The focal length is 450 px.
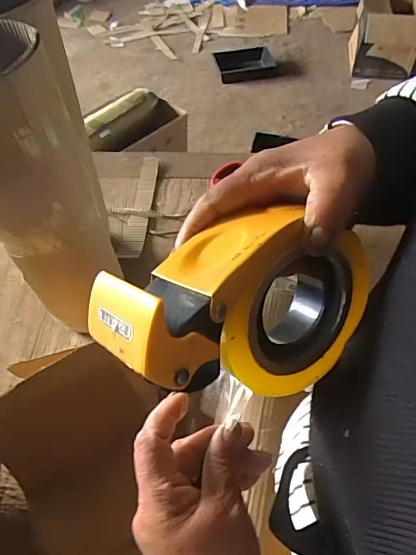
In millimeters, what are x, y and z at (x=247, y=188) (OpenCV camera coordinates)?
(24, -54, 276)

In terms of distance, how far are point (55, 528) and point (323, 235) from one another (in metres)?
0.537

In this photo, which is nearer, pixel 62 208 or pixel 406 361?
pixel 406 361

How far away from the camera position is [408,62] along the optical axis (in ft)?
7.521

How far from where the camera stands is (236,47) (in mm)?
2558

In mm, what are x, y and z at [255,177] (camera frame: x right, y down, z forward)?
(29, -61, 276)

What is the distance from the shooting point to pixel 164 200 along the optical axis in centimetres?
92.1

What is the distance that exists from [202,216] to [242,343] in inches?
3.21

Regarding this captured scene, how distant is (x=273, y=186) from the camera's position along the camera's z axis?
278 mm

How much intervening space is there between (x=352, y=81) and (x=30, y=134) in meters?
2.267

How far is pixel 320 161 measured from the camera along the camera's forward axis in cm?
26.4

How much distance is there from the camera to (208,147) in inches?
83.66

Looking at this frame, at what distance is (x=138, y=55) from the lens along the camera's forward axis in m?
2.396

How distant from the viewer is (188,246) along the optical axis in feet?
0.865

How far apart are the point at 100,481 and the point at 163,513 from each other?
0.388 metres

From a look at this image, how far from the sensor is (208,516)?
0.802 ft

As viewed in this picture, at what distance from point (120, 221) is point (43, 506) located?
520mm

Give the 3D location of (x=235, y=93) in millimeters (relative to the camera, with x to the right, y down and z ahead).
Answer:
(135, -926, 2286)

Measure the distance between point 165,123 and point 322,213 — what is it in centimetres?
131.8

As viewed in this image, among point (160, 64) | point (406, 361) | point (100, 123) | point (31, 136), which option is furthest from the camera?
point (160, 64)

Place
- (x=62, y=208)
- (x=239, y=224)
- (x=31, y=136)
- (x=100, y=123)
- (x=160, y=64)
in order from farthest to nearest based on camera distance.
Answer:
1. (x=160, y=64)
2. (x=100, y=123)
3. (x=62, y=208)
4. (x=31, y=136)
5. (x=239, y=224)

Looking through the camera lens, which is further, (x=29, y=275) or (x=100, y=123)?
(x=100, y=123)

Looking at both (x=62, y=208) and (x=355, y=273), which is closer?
(x=355, y=273)
